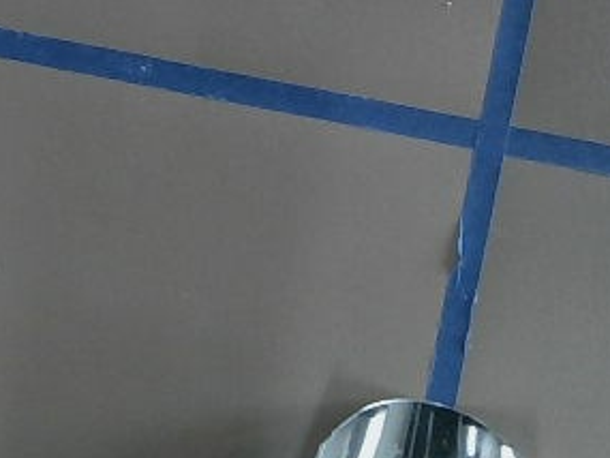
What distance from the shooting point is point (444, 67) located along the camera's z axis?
12.86 inches

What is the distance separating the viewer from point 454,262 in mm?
329

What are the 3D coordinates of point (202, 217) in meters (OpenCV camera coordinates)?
(-0.034, -0.004, 0.332)

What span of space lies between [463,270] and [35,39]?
16.3cm

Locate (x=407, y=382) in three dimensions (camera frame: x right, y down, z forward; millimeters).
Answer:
(34, 50, 331)

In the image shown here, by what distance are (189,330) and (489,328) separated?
3.90 inches

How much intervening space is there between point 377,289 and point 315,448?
56 millimetres

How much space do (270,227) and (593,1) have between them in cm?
13.2

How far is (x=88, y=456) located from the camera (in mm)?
336

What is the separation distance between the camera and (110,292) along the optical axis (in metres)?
0.33

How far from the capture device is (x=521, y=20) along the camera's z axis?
1.066ft

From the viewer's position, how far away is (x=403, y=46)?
1.072 ft

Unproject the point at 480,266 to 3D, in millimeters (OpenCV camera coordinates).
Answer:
(58, 12, 328)

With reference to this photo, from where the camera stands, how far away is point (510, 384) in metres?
0.33

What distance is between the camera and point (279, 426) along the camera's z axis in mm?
333

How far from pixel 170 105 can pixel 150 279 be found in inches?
2.29

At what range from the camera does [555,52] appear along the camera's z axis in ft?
1.07

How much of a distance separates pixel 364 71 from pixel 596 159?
8.2 cm
